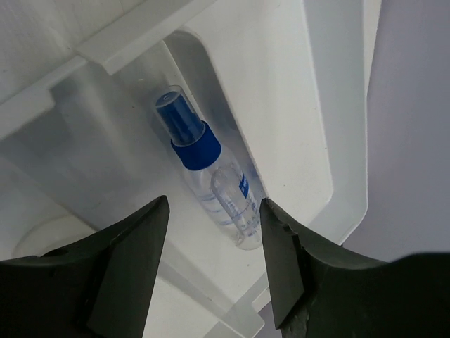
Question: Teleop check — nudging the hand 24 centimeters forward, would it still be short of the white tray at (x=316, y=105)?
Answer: no

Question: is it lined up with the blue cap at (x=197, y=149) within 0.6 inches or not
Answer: no

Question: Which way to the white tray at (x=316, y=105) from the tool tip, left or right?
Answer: right

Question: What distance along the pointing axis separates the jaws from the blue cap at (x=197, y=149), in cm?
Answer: about 1.5 centimeters

